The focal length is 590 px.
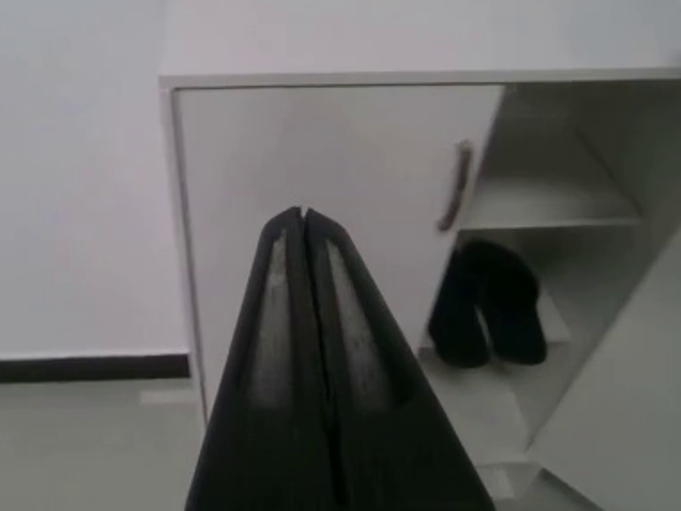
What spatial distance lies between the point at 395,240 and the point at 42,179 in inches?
19.59

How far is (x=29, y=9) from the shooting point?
594mm

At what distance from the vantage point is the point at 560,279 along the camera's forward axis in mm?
847

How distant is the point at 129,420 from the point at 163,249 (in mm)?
363

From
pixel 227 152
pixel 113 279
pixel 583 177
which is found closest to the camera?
pixel 227 152

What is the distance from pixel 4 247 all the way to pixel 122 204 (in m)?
0.203

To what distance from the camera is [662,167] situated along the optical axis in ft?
2.123

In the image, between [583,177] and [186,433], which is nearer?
[583,177]

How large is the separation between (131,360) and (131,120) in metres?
0.497

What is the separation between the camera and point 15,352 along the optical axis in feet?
3.212

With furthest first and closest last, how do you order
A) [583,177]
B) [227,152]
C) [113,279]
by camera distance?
[113,279]
[583,177]
[227,152]

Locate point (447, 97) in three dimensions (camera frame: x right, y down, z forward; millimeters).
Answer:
(75, -115, 441)

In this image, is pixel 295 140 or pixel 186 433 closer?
pixel 295 140

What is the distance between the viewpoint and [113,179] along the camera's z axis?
75.7 cm

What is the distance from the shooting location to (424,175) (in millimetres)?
489

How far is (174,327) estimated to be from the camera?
3.223 ft

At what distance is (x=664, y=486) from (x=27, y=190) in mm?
902

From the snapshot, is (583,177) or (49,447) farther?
(49,447)

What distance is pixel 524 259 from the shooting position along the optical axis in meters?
0.927

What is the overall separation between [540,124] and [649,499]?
502 millimetres

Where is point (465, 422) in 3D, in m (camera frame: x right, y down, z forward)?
(0.190, 0.260, 0.952)

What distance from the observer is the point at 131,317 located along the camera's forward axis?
957 millimetres

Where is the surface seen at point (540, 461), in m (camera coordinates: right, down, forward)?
(0.287, 0.302, 0.907)
